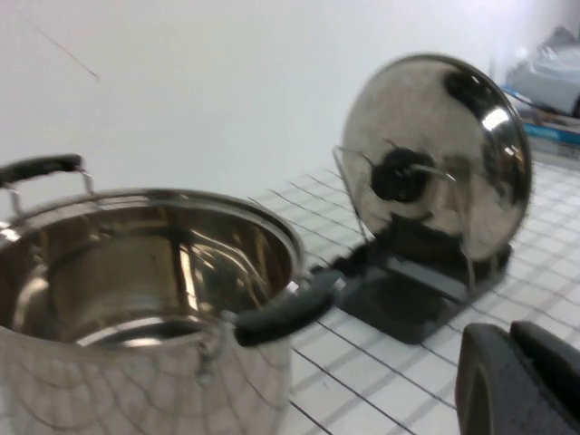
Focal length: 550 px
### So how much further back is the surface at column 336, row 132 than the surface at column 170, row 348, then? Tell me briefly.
Approximately 700 mm.

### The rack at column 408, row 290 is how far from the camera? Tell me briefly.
Close to 587 mm.

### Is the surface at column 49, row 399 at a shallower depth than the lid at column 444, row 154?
yep

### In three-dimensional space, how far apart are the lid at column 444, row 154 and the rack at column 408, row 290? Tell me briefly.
My estimate is 156 mm.

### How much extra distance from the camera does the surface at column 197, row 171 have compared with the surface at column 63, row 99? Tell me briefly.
Around 177 mm, I think.

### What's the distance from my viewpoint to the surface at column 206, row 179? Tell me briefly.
783 mm or so.

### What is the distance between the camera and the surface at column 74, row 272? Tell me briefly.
454 mm, roughly.

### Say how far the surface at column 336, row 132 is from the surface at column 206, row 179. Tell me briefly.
I get 308 mm.

